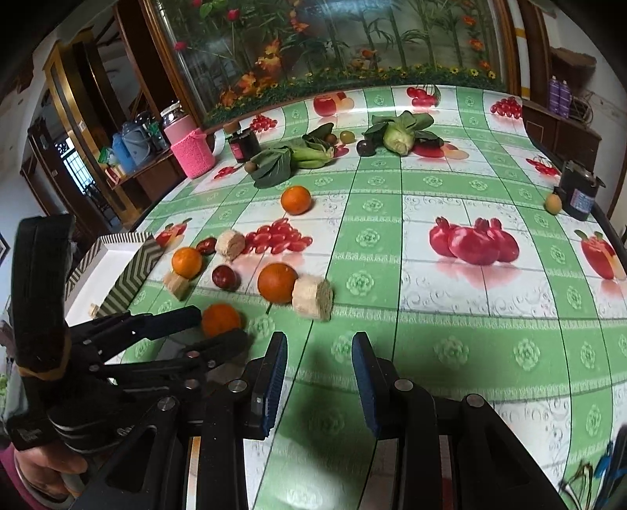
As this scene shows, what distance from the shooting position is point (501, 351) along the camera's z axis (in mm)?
117

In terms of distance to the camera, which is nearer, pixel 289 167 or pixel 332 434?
pixel 332 434

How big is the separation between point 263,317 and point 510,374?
0.601 feet

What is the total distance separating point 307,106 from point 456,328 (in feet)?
1.75

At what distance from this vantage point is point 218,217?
1.014 feet

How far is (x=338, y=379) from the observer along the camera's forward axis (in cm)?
13.9

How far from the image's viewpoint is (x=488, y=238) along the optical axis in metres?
0.17

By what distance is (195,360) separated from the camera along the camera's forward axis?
0.377 ft

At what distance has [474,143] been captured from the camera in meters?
0.30

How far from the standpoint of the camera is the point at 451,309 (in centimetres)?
14.7

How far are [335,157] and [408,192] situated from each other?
0.15 metres

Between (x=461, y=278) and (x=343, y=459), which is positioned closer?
(x=343, y=459)

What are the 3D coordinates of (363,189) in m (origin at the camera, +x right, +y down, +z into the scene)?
(0.054, -0.102, 0.260)

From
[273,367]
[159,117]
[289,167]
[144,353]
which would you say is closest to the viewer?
[273,367]

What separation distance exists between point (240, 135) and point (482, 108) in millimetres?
503

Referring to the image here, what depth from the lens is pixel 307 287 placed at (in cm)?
15.4

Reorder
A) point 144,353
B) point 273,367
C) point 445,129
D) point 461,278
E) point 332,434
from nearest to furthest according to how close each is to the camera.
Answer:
point 273,367 → point 332,434 → point 461,278 → point 144,353 → point 445,129

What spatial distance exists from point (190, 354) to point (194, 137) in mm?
490

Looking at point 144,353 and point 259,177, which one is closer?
point 144,353

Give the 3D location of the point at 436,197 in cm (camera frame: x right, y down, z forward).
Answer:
(12.8, -8.7, 22.4)

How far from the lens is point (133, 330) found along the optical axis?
0.468 ft

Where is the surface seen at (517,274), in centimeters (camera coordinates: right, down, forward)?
(16.3, -0.4, 14.5)

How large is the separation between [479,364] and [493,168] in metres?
0.28
